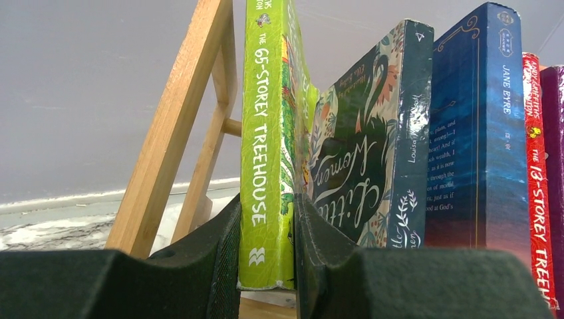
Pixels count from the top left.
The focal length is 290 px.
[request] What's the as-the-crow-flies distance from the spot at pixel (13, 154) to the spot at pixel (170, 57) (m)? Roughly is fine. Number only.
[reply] 0.17
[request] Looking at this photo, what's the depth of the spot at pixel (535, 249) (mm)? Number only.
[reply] 151
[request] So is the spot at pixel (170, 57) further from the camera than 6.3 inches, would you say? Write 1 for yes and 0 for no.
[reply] 1
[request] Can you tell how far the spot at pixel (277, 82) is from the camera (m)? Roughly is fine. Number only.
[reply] 0.13
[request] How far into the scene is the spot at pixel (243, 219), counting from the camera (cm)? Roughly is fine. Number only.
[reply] 12
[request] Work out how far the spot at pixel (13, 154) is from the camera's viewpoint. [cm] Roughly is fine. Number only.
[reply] 27
